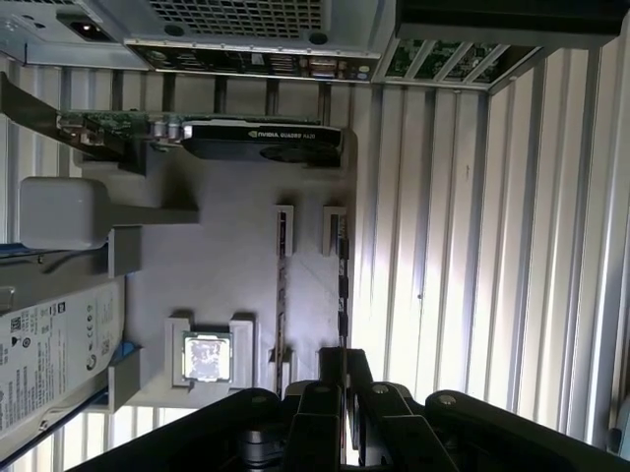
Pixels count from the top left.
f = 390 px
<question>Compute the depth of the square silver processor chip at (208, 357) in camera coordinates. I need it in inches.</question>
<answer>approximately 11.2 inches</answer>
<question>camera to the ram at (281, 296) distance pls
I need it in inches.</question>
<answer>approximately 11.1 inches</answer>
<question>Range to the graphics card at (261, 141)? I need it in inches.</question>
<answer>approximately 8.4 inches</answer>
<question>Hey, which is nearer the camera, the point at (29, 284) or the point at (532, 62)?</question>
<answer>the point at (29, 284)</answer>
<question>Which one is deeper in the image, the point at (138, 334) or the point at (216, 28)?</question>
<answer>the point at (138, 334)</answer>
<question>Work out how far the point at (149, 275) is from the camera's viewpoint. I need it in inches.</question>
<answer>approximately 11.4 inches</answer>
